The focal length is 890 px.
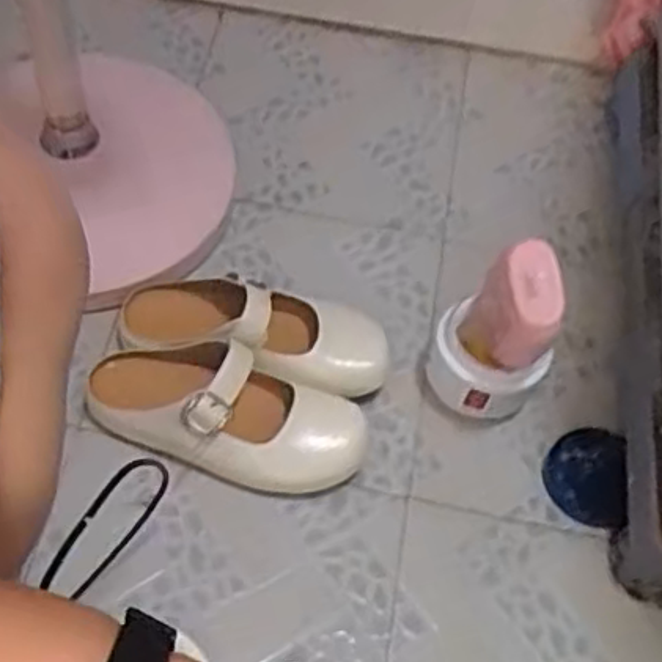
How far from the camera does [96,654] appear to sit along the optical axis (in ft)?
1.015

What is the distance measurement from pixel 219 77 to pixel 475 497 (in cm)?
56.6

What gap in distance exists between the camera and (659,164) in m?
0.943

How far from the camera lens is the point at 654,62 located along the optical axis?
1054mm

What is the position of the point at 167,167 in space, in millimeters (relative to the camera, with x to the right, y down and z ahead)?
(-157, -153, 850)

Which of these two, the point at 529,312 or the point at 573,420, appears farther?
the point at 573,420

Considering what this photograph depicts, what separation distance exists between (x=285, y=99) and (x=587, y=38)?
451 mm

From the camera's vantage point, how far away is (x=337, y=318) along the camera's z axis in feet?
2.698

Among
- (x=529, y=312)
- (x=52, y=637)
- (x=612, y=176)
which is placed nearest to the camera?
(x=52, y=637)

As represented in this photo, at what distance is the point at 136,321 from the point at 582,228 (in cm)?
49.1

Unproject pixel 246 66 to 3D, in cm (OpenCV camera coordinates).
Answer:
(-10.2, -30.2, 106.0)

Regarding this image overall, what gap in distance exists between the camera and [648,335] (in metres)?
0.824

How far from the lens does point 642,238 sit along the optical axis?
3.025ft

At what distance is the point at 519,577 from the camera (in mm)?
762

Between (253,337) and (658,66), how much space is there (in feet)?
1.883

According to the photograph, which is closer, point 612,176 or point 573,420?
point 573,420

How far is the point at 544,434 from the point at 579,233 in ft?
0.859

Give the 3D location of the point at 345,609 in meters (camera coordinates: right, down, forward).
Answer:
(0.011, 0.233, 0.730)

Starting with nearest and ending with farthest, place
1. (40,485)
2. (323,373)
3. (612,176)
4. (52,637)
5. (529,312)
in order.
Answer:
(52,637)
(40,485)
(529,312)
(323,373)
(612,176)

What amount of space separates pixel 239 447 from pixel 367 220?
0.330 metres

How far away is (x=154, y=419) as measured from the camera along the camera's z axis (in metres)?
0.737

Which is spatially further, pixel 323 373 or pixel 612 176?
pixel 612 176

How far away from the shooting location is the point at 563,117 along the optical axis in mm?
1071
